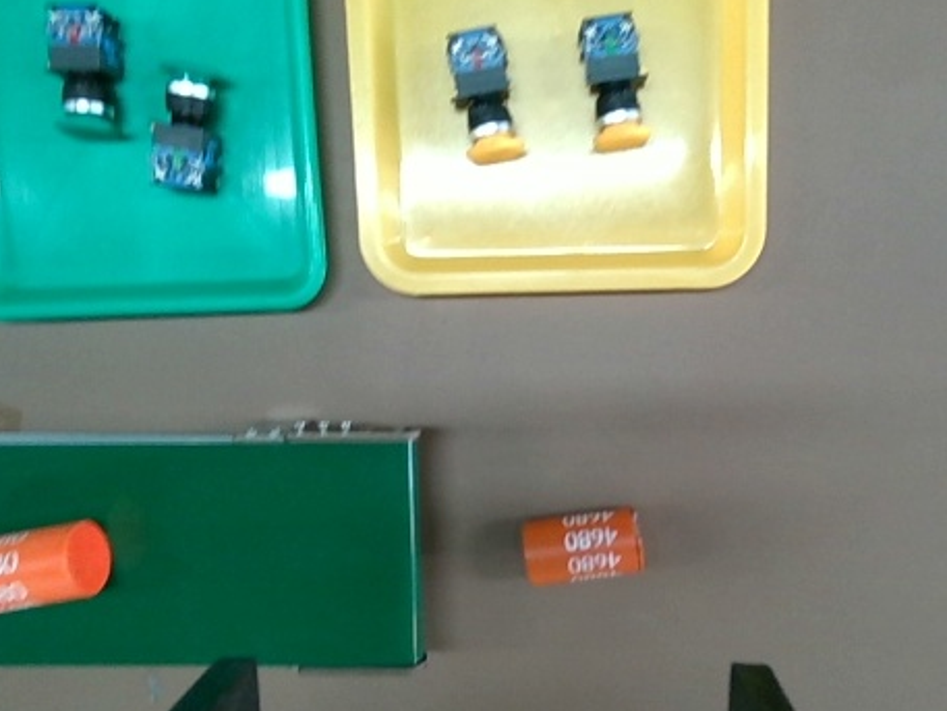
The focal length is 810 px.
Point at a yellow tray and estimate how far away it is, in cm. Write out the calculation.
Location: (666, 212)
Opposite edges: (353, 92), (767, 92)
Size in pixels = 767 − 353 = 414 px
Physical size ≈ 26.8 cm
Distance from the camera = focal length × physical size / size in pixels = 810 × 26.8 / 414 = 52.4 cm
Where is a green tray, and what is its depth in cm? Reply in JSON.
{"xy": [59, 226], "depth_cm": 54.7}
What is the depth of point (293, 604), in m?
0.516
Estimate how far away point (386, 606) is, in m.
0.518
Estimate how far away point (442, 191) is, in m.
0.544
